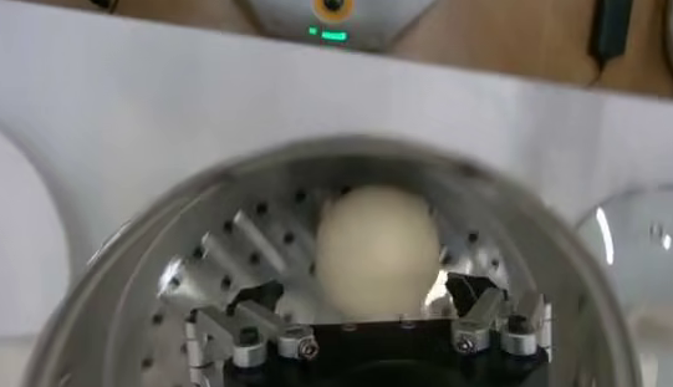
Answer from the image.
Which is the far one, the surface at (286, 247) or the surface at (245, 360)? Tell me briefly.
The farther one is the surface at (286, 247).
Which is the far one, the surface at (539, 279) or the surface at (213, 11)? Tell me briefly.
The farther one is the surface at (213, 11).
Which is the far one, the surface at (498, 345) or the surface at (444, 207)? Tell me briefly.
The farther one is the surface at (444, 207).
